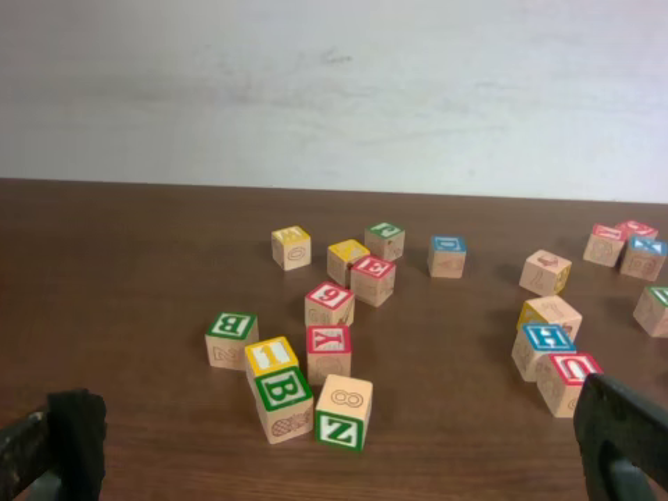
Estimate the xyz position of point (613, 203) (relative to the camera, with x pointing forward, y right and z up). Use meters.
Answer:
(0.601, 0.369, 0.062)

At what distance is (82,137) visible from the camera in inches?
23.90

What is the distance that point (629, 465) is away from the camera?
7.6 centimetres

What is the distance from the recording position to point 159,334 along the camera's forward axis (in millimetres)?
365

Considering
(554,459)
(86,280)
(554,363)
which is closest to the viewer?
(554,459)

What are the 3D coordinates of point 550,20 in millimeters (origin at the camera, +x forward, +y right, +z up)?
(505, 241, 257)

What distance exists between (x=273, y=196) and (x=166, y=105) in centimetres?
18.0

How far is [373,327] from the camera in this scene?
37.7 centimetres

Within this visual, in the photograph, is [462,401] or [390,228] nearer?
[462,401]

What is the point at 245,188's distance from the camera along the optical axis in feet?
2.070

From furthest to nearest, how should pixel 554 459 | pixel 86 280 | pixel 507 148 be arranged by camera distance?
pixel 507 148, pixel 86 280, pixel 554 459

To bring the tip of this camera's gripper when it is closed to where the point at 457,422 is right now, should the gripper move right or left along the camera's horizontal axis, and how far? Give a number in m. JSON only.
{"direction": "right", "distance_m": 0.083}

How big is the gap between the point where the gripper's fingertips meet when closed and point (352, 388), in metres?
0.192

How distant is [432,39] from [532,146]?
0.187 m

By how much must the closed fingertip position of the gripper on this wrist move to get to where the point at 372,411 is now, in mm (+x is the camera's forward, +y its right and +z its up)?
(208, 28, -74)

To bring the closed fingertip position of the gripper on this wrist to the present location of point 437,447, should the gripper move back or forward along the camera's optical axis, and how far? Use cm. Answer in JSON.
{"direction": "forward", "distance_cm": 18.6}

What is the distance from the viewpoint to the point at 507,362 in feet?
1.134

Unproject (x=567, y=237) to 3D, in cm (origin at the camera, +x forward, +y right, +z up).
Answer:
(51.8, 26.6, 1.5)

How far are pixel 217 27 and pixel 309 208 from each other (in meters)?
0.239

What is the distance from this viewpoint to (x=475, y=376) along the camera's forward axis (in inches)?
13.08

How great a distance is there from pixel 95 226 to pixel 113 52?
0.217m

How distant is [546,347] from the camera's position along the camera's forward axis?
0.317 m

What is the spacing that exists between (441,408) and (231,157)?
17.18 inches

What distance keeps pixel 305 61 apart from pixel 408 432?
0.434 metres

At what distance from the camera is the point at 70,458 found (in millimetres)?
78

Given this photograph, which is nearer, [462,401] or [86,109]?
[462,401]

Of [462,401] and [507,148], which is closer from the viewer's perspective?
[462,401]
